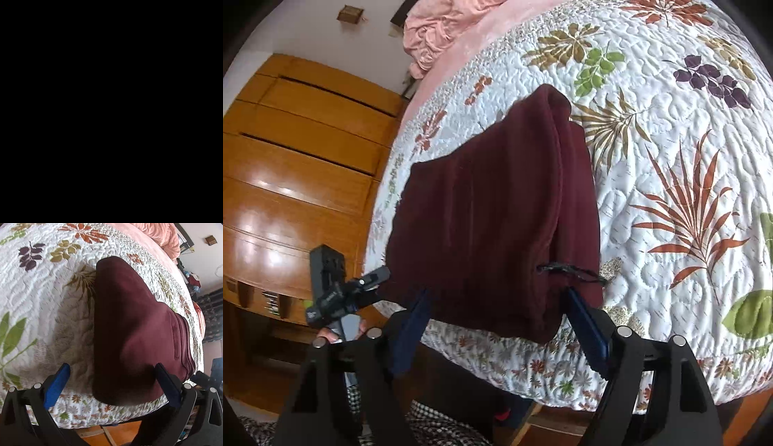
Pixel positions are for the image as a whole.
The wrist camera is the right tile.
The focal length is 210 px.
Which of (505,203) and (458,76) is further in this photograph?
(458,76)

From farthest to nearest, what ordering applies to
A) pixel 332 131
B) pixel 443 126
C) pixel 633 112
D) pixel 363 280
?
pixel 332 131, pixel 443 126, pixel 363 280, pixel 633 112

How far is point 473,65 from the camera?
41.0cm

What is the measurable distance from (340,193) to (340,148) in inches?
17.43

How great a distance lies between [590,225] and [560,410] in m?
0.165

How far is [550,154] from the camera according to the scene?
0.413 feet

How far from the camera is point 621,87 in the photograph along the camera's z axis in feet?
0.479

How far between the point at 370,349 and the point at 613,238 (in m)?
0.160

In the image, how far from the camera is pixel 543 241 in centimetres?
11.4

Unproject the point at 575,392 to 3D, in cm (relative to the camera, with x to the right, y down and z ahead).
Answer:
(5.9, 12.0, 11.8)

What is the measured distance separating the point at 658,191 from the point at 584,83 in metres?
0.155

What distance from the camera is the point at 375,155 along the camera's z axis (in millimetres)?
1700

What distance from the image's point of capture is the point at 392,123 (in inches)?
72.43

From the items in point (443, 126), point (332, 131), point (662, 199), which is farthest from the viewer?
point (332, 131)

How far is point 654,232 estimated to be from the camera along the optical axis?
117 millimetres

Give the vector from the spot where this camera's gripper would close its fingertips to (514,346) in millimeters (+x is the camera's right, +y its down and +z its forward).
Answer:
(14, 64, 39)

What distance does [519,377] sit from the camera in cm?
15.6

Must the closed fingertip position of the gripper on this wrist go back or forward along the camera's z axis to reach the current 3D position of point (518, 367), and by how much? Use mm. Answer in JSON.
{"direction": "forward", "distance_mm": 30}

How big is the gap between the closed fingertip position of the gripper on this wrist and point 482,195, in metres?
0.078

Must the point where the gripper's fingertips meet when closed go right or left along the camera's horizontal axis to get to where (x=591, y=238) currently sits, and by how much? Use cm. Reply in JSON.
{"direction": "right", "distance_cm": 6.1}

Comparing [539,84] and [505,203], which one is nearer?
[505,203]

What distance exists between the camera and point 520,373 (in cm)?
15.7

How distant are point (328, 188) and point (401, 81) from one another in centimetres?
143.6

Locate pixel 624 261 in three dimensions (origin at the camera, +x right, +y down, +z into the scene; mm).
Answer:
(88, 19, 128)

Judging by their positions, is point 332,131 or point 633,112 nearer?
point 633,112

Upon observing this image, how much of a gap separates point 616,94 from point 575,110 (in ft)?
0.161

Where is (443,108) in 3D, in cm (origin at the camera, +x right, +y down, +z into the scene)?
(-13.6, -31.7, 45.4)
